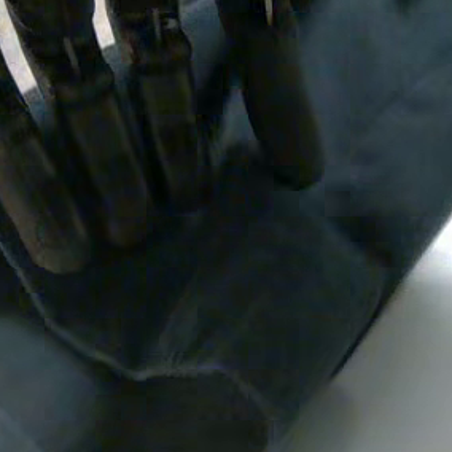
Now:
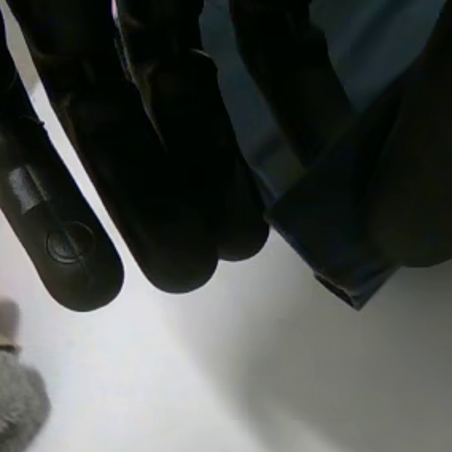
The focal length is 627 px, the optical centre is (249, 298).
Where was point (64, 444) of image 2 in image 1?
out of view
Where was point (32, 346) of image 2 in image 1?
out of view
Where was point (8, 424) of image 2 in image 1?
out of view
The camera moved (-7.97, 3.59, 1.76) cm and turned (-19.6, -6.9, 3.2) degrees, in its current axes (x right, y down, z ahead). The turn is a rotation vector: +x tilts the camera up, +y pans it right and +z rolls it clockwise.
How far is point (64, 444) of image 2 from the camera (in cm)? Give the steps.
In image 1: out of view, so can't triangulate
Depth: about 25.8 cm
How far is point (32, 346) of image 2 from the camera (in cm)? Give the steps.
In image 1: out of view, so can't triangulate
Depth: about 32.0 cm
